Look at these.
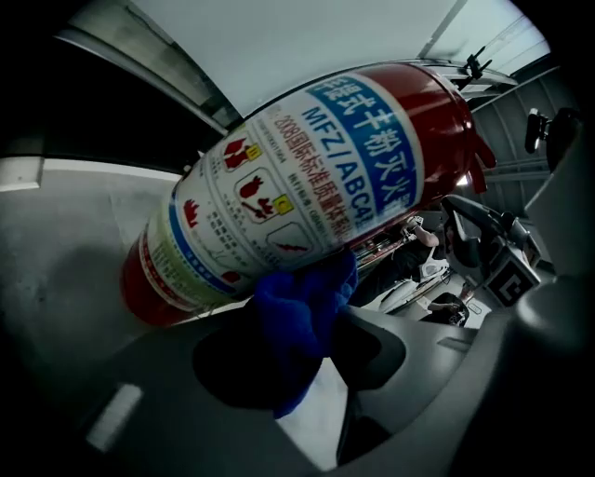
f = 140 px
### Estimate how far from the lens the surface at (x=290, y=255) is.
7.5 cm

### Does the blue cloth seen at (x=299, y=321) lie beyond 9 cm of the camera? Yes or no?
no

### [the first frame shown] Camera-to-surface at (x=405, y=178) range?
5.1 cm

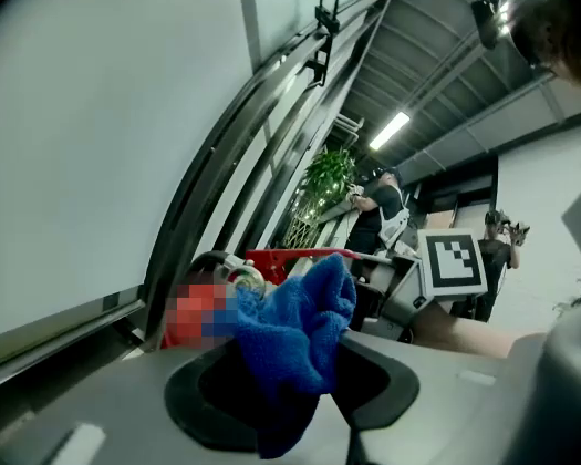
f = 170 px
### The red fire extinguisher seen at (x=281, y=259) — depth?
15.2 cm

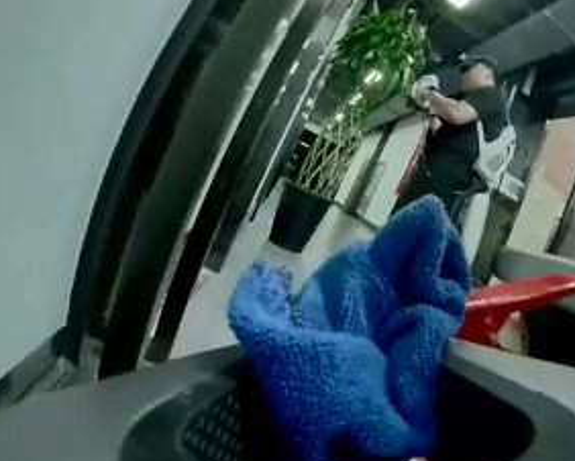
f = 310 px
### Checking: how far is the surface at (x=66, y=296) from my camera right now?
30.4 cm

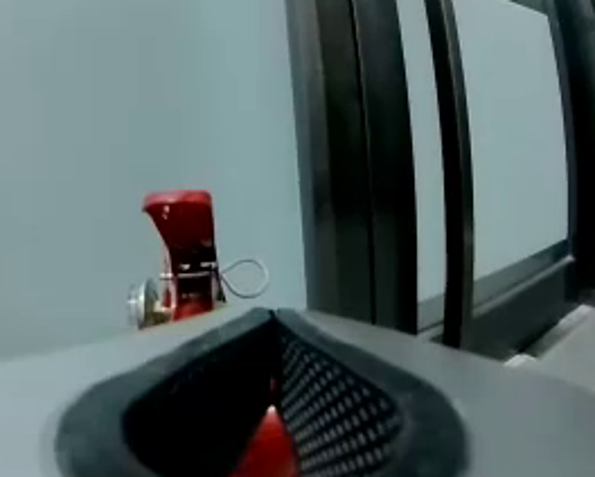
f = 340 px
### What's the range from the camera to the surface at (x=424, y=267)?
59.4 cm

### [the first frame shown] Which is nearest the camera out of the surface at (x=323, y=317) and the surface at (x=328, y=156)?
the surface at (x=328, y=156)

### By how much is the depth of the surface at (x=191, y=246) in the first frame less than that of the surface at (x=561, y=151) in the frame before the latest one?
251.6 cm

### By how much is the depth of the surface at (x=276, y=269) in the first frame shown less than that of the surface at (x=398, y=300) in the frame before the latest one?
2.1 cm

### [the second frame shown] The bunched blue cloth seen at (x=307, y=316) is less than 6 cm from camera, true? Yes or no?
no

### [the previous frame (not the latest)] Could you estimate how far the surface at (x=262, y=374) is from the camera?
8.8 cm

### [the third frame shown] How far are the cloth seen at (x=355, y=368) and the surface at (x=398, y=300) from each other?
2.8 cm

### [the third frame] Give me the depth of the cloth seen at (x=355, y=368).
8.2 cm

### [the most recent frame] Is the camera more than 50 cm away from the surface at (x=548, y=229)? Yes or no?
yes

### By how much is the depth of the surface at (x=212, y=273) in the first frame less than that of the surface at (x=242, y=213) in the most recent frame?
37.9 cm

